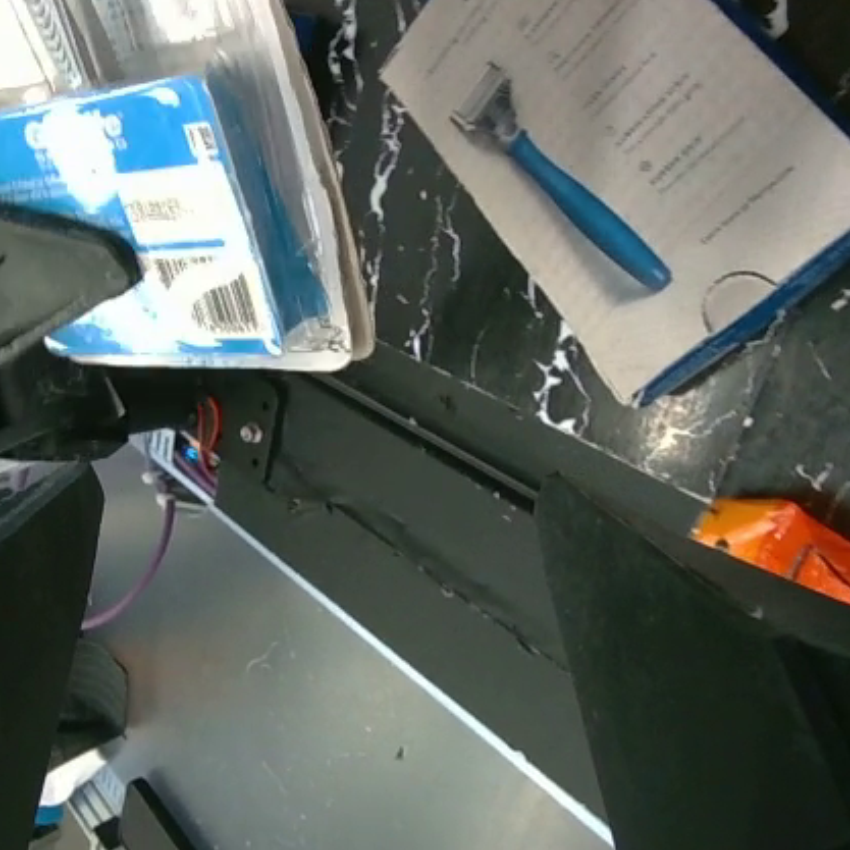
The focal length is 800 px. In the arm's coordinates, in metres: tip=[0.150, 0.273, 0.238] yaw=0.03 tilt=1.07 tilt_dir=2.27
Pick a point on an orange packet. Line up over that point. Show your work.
Orange packet: pixel (771, 535)
Where the gripper would land: (764, 388)
Error right in the image ≈ 0.010 m
Error up in the image ≈ -0.050 m
Image right, in the arm's axes = (cos(yaw), sin(yaw)) = (cos(0.03), sin(0.03)) = (1.000, 0.030)
Image up, in the arm's axes = (-sin(yaw), cos(yaw)) = (-0.030, 1.000)
Move = error right * image right + error up * image up = 0.010 * (1.000, 0.030) + (-0.050) * (-0.030, 1.000) = (0.011, -0.050) m
Target = tip + move = (0.150, 0.273) + (0.011, -0.050) = (0.161, 0.223) m
Length of the move = sqrt(0.011^2 + (-0.050)^2) = 0.051 m
Lined up before moving (within 0.02 m)? 0.051 >= 0.02, so no
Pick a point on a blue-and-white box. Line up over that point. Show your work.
Blue-and-white box: pixel (151, 162)
Where the gripper would land: (764, 388)
Error right in the image ≈ -0.049 m
Error up in the image ≈ 0.066 m
Image right, in the arm's axes = (cos(yaw), sin(yaw)) = (cos(0.03), sin(0.03)) = (1.000, 0.030)
Image up, in the arm's axes = (-sin(yaw), cos(yaw)) = (-0.030, 1.000)
Move = error right * image right + error up * image up = -0.049 * (1.000, 0.030) + 0.066 * (-0.030, 1.000) = (-0.051, 0.065) m
Target = tip + move = (0.150, 0.273) + (-0.051, 0.065) = (0.099, 0.338) m
Length of the move = sqrt((-0.051)^2 + 0.065^2) = 0.083 m
Lined up before moving (within 0.02 m)? 0.083 >= 0.02, so no
